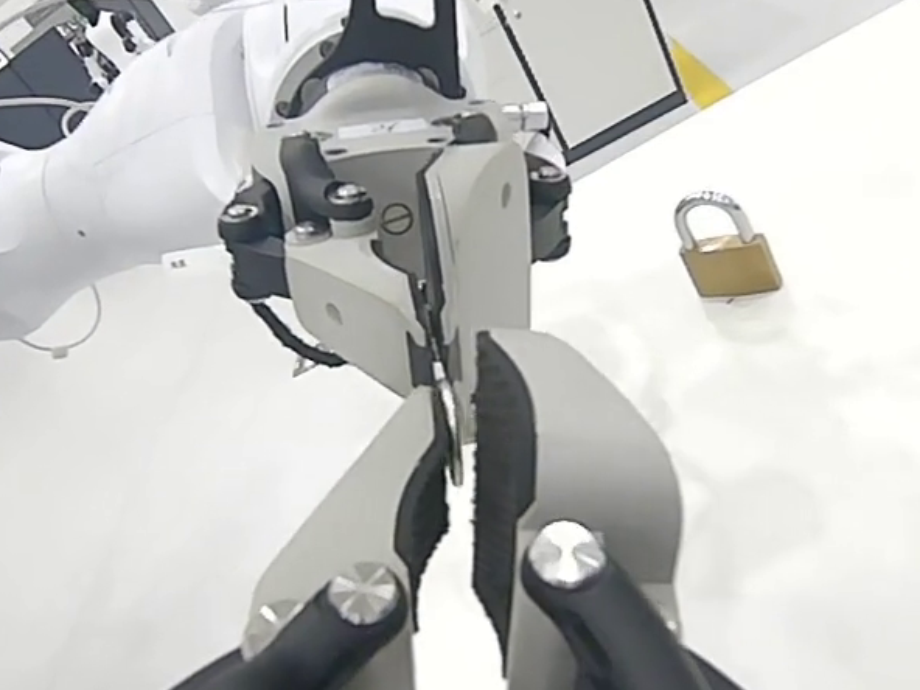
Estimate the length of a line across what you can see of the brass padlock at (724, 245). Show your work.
Actual span ≈ 3.9 cm
Endpoints: (684, 263), (755, 233)
Apparent span = sqrt((755 - 684)^2 + (263 - 233)^2) = 77 px
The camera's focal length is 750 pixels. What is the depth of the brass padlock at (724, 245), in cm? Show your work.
Depth = focal length * actual span / apparent span = 750 * 3.9 / 77 = 38.0 cm
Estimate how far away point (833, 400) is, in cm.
31.9
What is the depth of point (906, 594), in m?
0.245
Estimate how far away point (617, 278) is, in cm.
47.7
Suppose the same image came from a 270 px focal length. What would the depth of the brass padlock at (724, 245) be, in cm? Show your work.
Depth = focal length * actual span / apparent span = 270 * 3.9 / 77 = 13.7 cm
